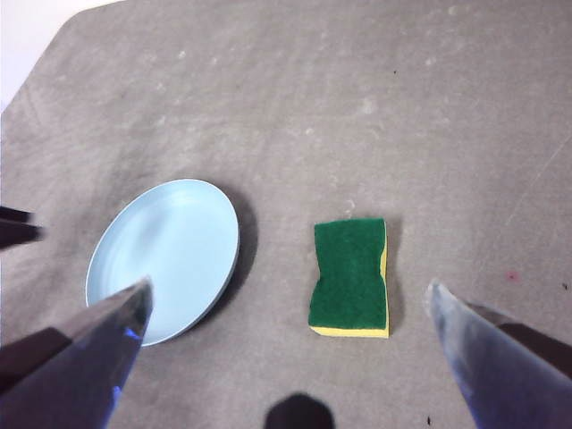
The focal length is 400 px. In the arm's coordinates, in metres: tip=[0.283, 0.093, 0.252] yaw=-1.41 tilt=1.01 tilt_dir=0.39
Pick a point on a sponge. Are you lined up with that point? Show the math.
Sponge: at (350, 277)
Spot straight below the gripper: (390, 406)
Error right in the picture ≈ -0.016 m
Error up in the picture ≈ 0.095 m
Picture right, in the arm's axes = (cos(yaw), sin(yaw)) = (cos(-1.41), sin(-1.41)) = (0.160, -0.987)
Picture up, in the arm's axes = (-sin(yaw), cos(yaw)) = (0.987, 0.160)
Move = error right × picture right + error up × picture up = -0.016 × (0.160, -0.987) + 0.095 × (0.987, 0.160) = (0.091, 0.031) m
Goal = tip + move = (0.283, 0.093) + (0.091, 0.031) = (0.374, 0.124) m
Distance to move = √(0.091² + 0.031²) = 0.096 m
Lined up (within 0.02 m)? 0.096 ≥ 0.02, so no
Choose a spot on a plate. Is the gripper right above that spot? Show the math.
Plate: at (164, 259)
Spot straight below the gripper: (390, 406)
Error right in the picture ≈ -0.235 m
Error up in the picture ≈ 0.161 m
Picture right, in the arm's axes = (cos(yaw), sin(yaw)) = (cos(-1.41), sin(-1.41)) = (0.160, -0.987)
Picture up, in the arm's axes = (-sin(yaw), cos(yaw)) = (0.987, 0.160)
Move = error right × picture right + error up × picture up = -0.235 × (0.160, -0.987) + 0.161 × (0.987, 0.160) = (0.121, 0.258) m
Goal = tip + move = (0.283, 0.093) + (0.121, 0.258) = (0.404, 0.351) m
Distance to move = √(0.121² + 0.258²) = 0.285 m
Lined up (within 0.02 m)? 0.285 ≥ 0.02, so no
